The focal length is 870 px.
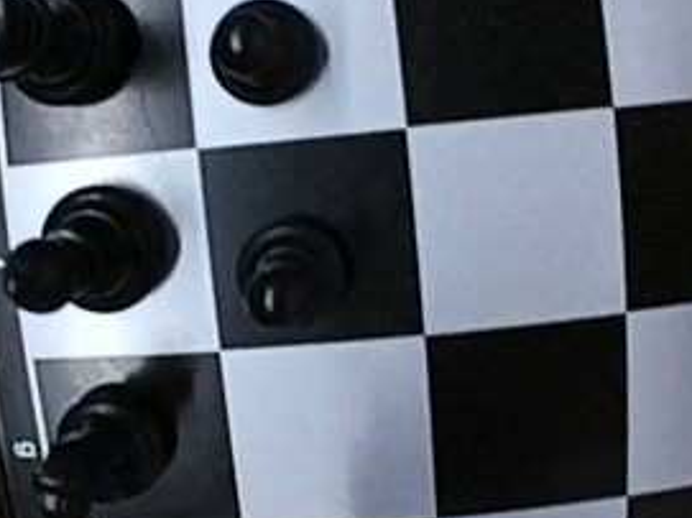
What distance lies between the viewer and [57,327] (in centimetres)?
13.4

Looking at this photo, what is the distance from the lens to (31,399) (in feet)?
0.449

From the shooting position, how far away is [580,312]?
0.130 m

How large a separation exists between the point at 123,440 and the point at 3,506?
34 mm

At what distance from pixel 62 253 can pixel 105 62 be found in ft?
0.111

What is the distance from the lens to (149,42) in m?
0.126

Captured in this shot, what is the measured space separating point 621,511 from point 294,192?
0.075 metres

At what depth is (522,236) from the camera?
0.422ft

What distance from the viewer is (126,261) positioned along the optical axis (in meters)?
0.123

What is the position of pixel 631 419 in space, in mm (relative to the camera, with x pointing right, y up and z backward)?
(46, -26, -133)

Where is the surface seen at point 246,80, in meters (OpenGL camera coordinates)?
(-0.014, 0.025, -0.119)

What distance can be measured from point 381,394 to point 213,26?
2.42 inches

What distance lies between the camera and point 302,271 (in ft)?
0.406

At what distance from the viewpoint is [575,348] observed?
0.131 metres

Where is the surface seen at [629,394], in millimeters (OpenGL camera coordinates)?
(45, -22, -132)

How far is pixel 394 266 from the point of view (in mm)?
130

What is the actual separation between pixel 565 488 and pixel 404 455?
2.7 centimetres

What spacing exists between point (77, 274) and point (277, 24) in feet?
0.146
